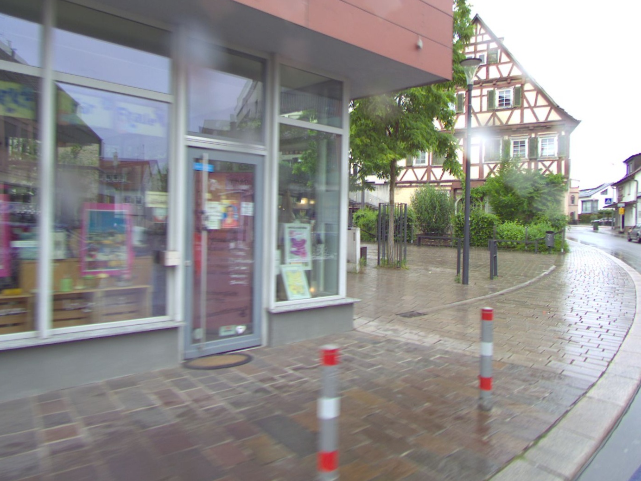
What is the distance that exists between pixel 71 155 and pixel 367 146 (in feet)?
29.0

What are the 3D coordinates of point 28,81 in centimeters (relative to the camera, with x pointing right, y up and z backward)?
(-242, 127, -366)

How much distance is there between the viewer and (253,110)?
16.9 feet

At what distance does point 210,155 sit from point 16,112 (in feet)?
5.87

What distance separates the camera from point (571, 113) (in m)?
25.7

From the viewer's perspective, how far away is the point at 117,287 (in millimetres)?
4359

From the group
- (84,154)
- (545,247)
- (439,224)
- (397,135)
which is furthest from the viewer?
(439,224)

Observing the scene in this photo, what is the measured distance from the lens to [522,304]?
823cm

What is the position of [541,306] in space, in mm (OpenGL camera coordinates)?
(3808, -1086, -8173)

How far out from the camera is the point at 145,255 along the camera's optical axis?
15.7 ft

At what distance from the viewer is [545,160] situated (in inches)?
1046

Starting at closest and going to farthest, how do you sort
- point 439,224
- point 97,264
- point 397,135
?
point 97,264 < point 397,135 < point 439,224

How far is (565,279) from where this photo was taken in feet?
37.6

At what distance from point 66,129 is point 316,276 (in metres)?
3.65

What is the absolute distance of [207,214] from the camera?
16.2ft

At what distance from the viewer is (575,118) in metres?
25.6

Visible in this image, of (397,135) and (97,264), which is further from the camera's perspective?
(397,135)

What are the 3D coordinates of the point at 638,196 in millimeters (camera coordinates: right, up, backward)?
(32877, 4441, -49076)

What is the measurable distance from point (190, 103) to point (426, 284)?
6998 millimetres

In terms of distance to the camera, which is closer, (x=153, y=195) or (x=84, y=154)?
(x=84, y=154)

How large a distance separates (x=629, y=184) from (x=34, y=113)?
210 feet

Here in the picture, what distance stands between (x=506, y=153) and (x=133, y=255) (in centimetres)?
2331

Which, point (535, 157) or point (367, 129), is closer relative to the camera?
point (367, 129)
